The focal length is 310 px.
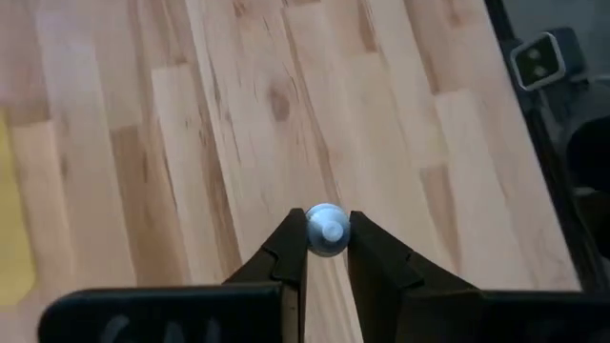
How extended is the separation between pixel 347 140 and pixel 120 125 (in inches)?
8.11

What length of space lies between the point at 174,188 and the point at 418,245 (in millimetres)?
230

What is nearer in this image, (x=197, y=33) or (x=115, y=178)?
(x=115, y=178)

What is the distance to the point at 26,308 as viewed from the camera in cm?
24.1

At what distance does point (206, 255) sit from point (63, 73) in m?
0.21

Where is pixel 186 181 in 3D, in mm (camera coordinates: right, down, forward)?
(-107, 6, 272)

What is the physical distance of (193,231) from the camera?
26.7 cm

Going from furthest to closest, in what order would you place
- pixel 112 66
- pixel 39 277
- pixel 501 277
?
pixel 501 277, pixel 112 66, pixel 39 277

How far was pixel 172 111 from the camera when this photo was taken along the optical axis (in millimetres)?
279

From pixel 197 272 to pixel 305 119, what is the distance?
6.57 inches

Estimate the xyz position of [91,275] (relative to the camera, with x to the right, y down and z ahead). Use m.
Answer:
(-0.177, 0.084, 0.251)

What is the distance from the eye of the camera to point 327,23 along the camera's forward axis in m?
0.31

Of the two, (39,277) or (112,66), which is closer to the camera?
(39,277)

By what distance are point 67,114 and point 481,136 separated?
1.291ft

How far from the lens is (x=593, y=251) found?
31.5cm

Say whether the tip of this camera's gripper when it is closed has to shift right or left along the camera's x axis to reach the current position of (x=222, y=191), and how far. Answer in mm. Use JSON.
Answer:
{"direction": "left", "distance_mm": 86}

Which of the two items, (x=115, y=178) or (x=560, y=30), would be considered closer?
(x=115, y=178)

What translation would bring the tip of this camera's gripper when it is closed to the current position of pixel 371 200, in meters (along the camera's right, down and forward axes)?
(0.050, 0.006, 0.183)

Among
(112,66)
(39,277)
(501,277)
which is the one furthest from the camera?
(501,277)

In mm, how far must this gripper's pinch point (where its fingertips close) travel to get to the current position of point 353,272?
20

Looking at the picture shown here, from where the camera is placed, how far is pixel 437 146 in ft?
1.01

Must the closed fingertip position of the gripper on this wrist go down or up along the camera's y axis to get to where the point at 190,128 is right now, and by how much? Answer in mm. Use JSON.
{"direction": "up", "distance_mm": 61}

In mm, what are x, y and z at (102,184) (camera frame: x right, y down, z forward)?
(-176, 9, 263)

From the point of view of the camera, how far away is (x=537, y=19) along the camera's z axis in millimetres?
341

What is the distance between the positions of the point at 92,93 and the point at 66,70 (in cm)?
3.1

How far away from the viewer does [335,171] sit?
291 millimetres

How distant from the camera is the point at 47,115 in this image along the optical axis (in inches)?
10.42
